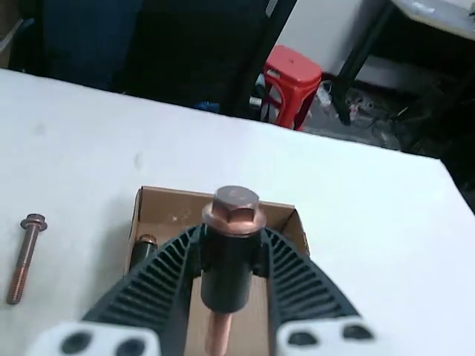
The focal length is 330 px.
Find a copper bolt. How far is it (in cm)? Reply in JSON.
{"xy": [33, 224], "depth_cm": 28.0}
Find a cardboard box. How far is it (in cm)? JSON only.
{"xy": [164, 211], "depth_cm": 30.6}
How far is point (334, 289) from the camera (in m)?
0.092
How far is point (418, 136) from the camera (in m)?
1.765
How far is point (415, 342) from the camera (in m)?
0.318
